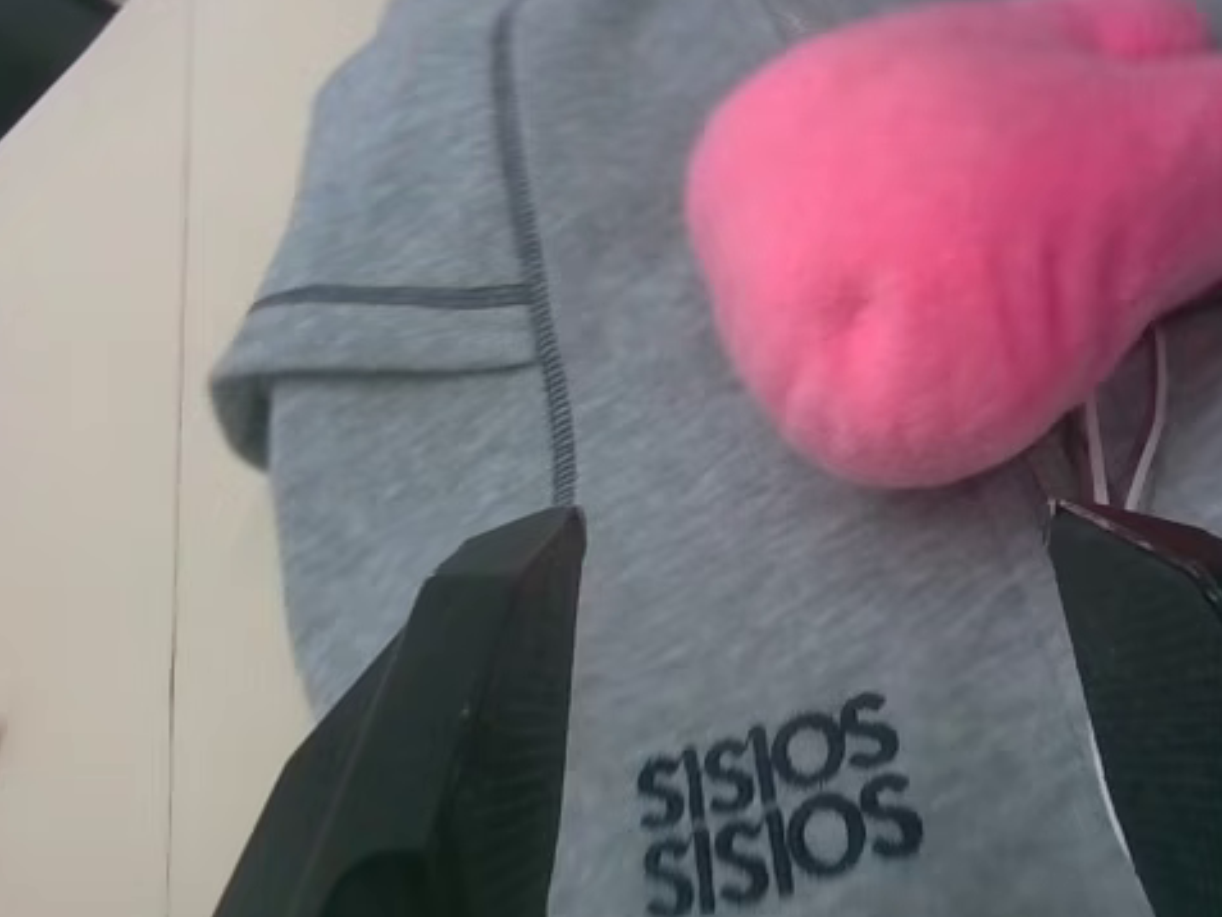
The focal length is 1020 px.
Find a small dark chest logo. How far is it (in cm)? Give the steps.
Pixel: (751, 815)
Opposite edges: (746, 733), (793, 893)
Size in the image = sqrt((793 - 746)^2 + (893 - 733)^2) = 167 px
True size ≈ 2.3 cm
Depth = focal length * true size / size in the image = 1020 * 2.3 / 167 = 14.0 cm
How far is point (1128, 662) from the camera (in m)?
0.087
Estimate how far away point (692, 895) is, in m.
0.141
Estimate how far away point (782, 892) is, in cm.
13.5
